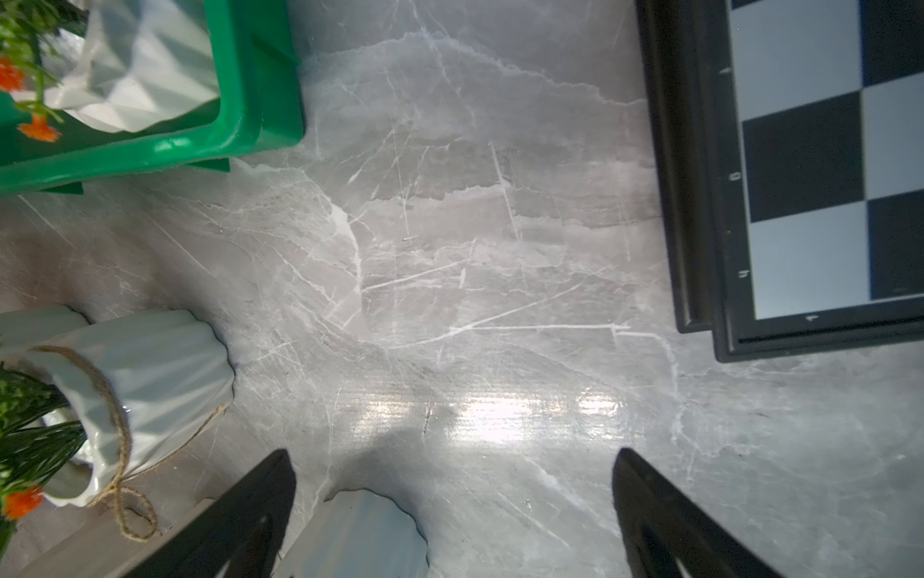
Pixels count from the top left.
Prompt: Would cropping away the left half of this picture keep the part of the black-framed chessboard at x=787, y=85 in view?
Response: Yes.

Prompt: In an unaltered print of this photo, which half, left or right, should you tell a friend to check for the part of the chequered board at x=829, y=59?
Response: Right.

